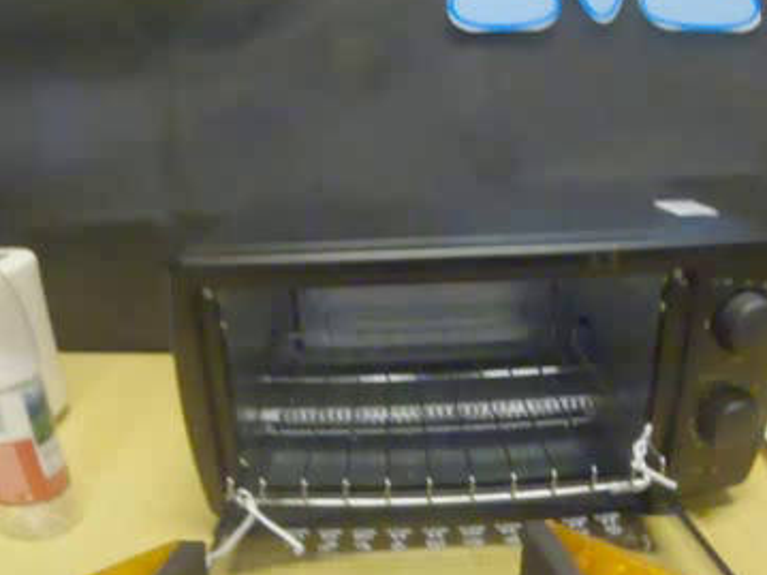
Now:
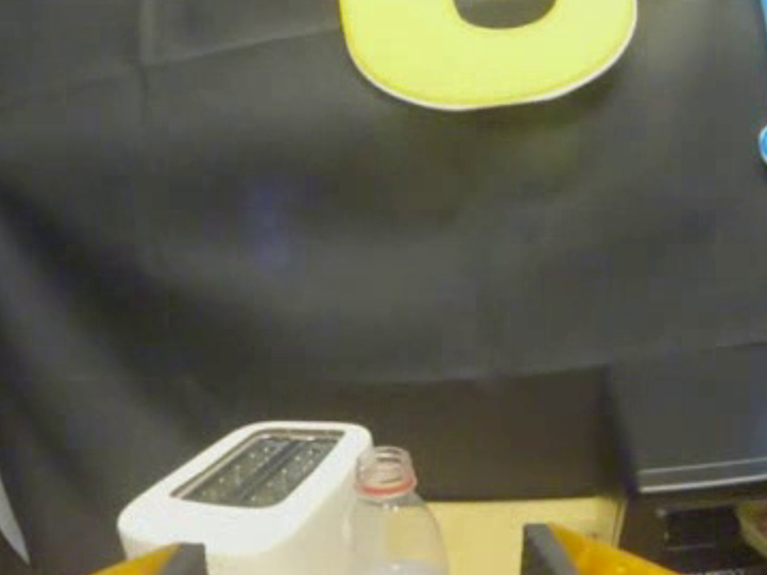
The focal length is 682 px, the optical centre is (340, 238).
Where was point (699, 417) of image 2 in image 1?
[288, 222]
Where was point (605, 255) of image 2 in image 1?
[279, 108]
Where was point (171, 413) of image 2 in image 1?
out of view
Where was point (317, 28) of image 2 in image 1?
out of view
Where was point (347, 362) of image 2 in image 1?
[39, 203]
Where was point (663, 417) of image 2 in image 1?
[255, 223]
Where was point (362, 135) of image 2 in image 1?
out of view
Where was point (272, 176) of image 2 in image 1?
out of view
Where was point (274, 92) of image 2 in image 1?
out of view
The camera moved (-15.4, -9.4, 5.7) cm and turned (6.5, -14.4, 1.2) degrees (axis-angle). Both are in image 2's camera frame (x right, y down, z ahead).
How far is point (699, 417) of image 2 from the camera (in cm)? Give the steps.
Same point in image 1: (288, 222)
Lens distortion: too large to triangulate
Depth ≈ 38.6 cm
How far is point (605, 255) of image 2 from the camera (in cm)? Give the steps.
Same point in image 1: (279, 108)
Lens distortion: too large to triangulate
Depth ≈ 64.7 cm
